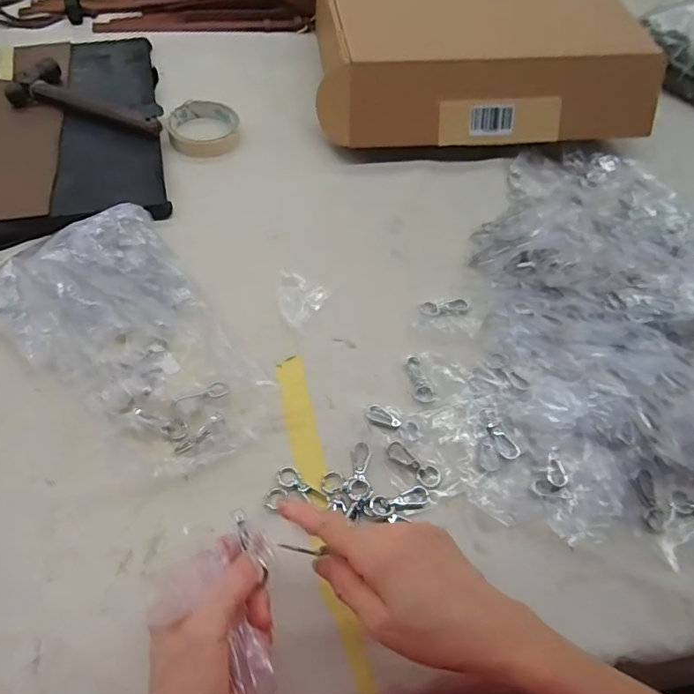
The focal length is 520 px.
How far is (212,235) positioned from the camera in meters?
0.508

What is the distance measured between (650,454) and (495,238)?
25.5 cm

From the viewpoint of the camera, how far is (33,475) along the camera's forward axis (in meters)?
0.359

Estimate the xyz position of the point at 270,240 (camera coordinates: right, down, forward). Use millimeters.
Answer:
(-80, -105, 523)

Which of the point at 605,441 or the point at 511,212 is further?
the point at 511,212

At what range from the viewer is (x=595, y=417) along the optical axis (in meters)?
0.423

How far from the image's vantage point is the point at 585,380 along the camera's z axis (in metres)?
0.444

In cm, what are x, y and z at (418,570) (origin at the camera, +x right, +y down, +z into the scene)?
(3.6, 11.8, 26.7)

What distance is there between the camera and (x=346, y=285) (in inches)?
20.22

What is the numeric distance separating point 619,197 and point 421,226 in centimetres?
24.1

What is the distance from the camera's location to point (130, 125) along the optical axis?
0.578 metres

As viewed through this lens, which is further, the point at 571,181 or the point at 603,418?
the point at 571,181

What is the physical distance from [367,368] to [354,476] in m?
0.107

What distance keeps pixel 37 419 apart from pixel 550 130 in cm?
64.0

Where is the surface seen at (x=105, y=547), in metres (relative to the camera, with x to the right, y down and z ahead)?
(-0.171, 0.141, 0.331)

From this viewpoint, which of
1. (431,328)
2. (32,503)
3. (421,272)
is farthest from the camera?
(421,272)

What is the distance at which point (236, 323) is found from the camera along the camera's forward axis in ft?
1.491

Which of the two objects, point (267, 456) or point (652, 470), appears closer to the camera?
point (267, 456)

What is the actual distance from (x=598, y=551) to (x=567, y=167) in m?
0.475

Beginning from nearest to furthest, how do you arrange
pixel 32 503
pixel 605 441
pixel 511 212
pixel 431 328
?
1. pixel 32 503
2. pixel 605 441
3. pixel 431 328
4. pixel 511 212

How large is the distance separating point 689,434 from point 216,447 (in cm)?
36.5

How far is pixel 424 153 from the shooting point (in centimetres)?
63.5

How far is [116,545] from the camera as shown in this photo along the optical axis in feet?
1.094
